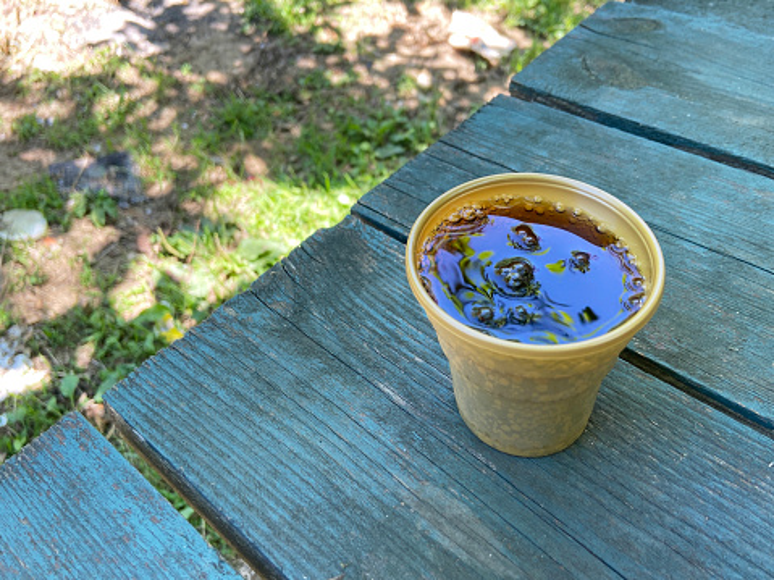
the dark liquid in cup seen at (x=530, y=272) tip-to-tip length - 3.0 in
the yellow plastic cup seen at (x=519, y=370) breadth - 3.6 in
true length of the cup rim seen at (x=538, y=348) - 3.1 in
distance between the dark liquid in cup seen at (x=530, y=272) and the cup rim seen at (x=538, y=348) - 2.0 in
